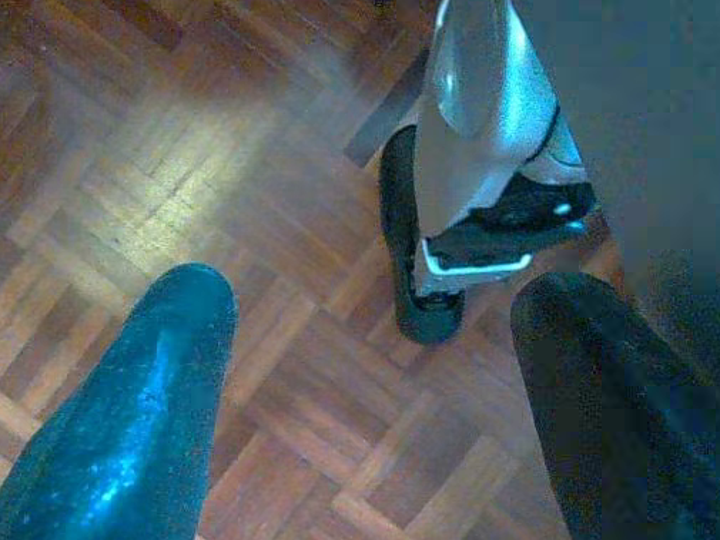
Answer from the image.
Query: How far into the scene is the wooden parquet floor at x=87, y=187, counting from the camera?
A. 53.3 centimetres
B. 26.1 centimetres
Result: A. 53.3 centimetres
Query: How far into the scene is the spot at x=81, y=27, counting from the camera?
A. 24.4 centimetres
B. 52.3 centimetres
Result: B. 52.3 centimetres
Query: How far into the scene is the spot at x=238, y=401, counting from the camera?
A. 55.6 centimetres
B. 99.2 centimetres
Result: A. 55.6 centimetres
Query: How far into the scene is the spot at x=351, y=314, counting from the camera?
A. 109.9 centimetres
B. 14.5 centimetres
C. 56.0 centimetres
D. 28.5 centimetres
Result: C. 56.0 centimetres
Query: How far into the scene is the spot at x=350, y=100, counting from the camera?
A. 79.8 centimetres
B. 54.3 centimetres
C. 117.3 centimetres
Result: B. 54.3 centimetres
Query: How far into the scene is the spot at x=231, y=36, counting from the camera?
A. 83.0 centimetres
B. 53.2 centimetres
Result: B. 53.2 centimetres
